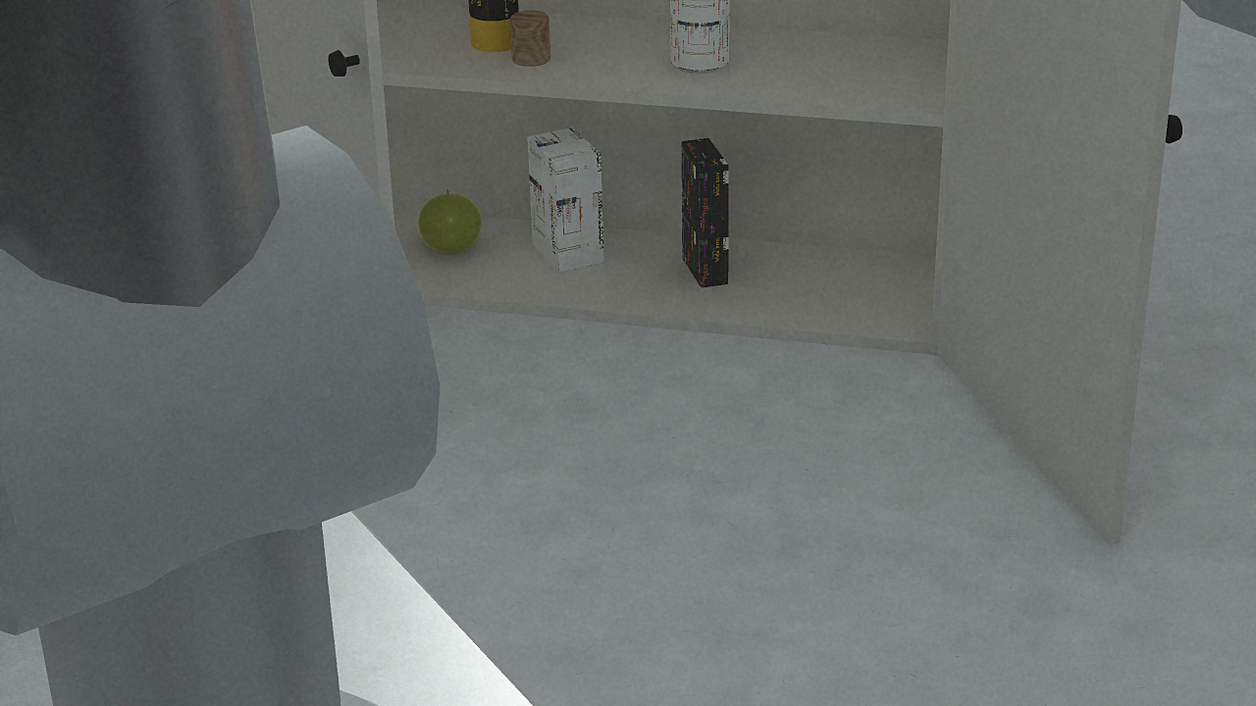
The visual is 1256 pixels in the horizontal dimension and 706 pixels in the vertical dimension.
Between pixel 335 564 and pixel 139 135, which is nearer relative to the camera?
pixel 139 135

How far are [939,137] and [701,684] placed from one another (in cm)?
93.2

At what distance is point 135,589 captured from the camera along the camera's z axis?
1.601 ft

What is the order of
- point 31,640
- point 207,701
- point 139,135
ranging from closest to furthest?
point 139,135
point 207,701
point 31,640

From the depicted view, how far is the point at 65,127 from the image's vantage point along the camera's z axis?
0.440 metres

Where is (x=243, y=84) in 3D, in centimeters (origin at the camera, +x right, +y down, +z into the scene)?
(-8.3, -5.8, 46.3)

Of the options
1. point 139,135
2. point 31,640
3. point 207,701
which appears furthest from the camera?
point 31,640

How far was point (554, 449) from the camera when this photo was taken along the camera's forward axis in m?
2.415

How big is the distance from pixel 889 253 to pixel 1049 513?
59.3 centimetres

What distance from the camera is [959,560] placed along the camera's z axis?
2214mm

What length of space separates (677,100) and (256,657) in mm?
2030

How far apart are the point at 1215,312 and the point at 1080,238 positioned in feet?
1.842

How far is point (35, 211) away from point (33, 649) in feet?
0.916

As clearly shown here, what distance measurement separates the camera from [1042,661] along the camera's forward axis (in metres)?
2.065

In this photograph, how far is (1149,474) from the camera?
2.348 meters

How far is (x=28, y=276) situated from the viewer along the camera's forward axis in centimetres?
45.5

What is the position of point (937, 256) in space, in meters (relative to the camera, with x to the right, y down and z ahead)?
(0.362, -0.113, 2.520)

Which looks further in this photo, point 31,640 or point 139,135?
point 31,640

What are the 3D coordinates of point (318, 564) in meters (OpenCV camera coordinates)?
(-0.075, 0.051, 0.523)

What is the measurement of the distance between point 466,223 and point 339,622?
82.18 inches

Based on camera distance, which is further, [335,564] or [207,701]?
[335,564]

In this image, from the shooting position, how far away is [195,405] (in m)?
0.461

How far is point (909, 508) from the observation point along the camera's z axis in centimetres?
229.9
